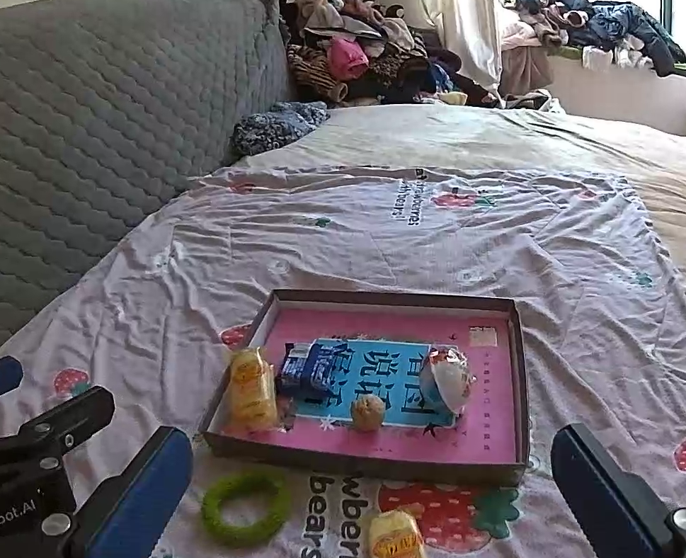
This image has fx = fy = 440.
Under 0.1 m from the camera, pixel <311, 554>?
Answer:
No
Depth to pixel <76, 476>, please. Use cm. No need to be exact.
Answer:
Roughly 36 cm from the viewpoint.
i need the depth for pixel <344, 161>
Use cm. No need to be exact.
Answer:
That's 108 cm.
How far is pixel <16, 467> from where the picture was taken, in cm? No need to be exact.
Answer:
Pixel <16, 467> sits about 10 cm away.
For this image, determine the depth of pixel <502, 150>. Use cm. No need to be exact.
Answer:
That's 106 cm.
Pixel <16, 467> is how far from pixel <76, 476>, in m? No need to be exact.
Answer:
Somewhere around 0.35 m.
